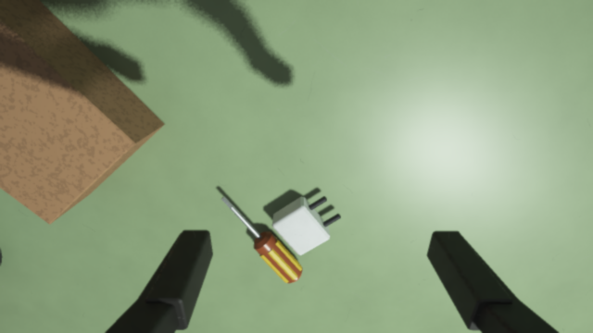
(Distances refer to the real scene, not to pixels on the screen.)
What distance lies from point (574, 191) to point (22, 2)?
39.0cm

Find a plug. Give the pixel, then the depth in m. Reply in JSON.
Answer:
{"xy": [303, 225], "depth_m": 0.227}

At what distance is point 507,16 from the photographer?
0.184 meters

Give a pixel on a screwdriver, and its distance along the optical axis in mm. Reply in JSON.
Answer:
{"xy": [272, 251], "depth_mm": 236}

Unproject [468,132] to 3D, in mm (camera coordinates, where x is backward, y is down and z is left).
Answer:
(-214, -24, -122)

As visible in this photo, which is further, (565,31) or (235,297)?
(235,297)

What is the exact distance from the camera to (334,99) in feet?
0.676

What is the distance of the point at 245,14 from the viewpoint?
18.6cm

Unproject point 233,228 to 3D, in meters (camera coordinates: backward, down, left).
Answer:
(-0.250, 0.051, 0.052)

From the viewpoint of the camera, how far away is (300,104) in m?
0.208

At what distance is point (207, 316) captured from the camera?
0.293m

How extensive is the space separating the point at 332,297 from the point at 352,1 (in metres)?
0.242

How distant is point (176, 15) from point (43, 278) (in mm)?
269

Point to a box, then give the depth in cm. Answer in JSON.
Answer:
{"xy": [60, 113], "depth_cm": 16.9}

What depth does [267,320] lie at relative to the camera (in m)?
0.294

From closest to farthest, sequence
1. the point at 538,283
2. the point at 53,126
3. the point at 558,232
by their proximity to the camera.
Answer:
1. the point at 53,126
2. the point at 558,232
3. the point at 538,283

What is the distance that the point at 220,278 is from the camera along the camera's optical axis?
0.897 feet

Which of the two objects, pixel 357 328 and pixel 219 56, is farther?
pixel 357 328

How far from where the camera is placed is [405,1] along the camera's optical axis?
0.181 meters

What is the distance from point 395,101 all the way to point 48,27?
21.7 cm
